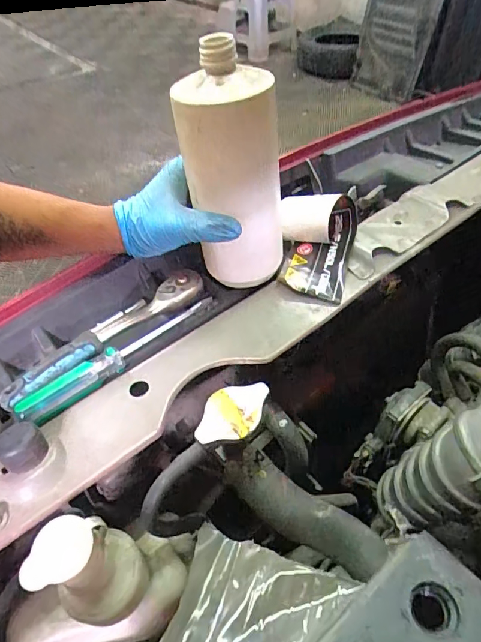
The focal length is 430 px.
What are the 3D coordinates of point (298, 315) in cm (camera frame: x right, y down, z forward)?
(5.3, -0.5, 39.6)

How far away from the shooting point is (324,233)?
0.455 metres

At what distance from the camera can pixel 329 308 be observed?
400mm

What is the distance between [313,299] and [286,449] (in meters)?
0.145

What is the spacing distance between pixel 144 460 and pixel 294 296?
0.681 ft

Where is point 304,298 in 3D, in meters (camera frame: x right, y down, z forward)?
(0.061, -0.021, 0.413)

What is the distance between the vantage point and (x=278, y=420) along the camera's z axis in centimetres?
40.3

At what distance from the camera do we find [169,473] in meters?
0.323

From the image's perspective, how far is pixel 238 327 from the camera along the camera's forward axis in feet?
1.280

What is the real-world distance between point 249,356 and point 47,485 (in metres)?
0.177

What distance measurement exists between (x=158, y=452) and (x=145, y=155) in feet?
6.542

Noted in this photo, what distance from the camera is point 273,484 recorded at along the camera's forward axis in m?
0.356

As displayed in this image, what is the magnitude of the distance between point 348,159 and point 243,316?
370 mm

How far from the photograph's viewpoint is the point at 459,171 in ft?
1.894

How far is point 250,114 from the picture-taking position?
312mm

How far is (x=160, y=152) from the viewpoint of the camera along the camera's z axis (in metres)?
2.329

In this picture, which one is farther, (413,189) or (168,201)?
(413,189)

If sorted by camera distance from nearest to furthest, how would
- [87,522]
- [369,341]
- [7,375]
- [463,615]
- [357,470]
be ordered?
1. [463,615]
2. [87,522]
3. [7,375]
4. [357,470]
5. [369,341]

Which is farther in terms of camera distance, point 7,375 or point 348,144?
point 348,144

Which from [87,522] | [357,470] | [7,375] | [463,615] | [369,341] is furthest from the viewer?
[369,341]

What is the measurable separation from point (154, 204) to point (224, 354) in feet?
0.494

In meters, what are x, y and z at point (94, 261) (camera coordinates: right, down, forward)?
(-0.147, -0.059, 0.437)

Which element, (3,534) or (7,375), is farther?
(7,375)
